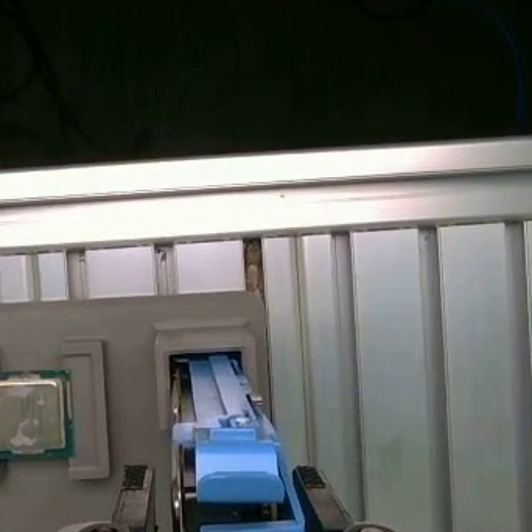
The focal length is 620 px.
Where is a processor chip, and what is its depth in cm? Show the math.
Location: (27, 402)
Opposite edges: (26, 374), (29, 457)
Span in the image = √((29 - 26)² + (457 - 374)²) = 83 px
Physical span ≈ 3.6 cm
Distance = focal length · physical span / span in the image = 620 · 3.6 / 83 = 26.9 cm
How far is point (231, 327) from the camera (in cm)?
26.5
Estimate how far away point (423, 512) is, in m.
0.281
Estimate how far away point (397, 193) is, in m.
0.279
